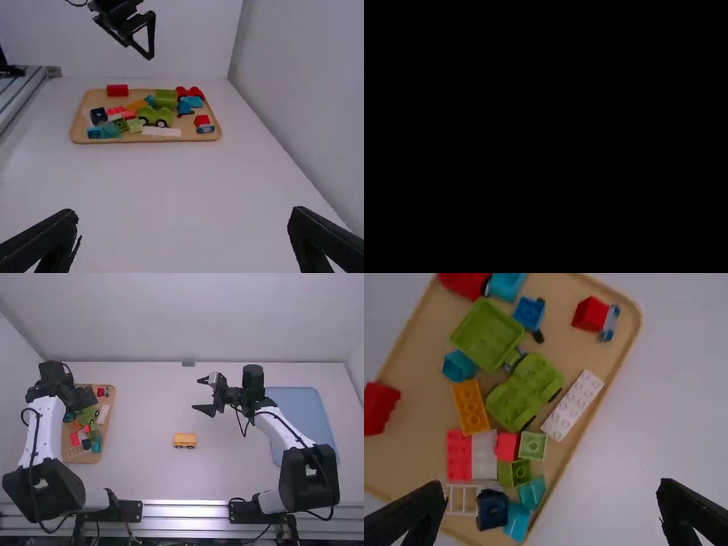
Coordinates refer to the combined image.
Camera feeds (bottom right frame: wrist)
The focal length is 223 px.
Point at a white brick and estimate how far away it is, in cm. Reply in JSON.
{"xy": [573, 405], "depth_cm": 28.5}
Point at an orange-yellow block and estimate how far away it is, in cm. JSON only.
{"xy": [469, 406], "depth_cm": 27.0}
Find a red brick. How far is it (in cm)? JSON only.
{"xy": [378, 408], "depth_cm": 26.6}
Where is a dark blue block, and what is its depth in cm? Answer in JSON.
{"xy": [492, 510], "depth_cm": 24.3}
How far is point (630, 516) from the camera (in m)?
0.296
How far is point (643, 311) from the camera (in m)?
0.299
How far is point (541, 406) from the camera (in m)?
0.269
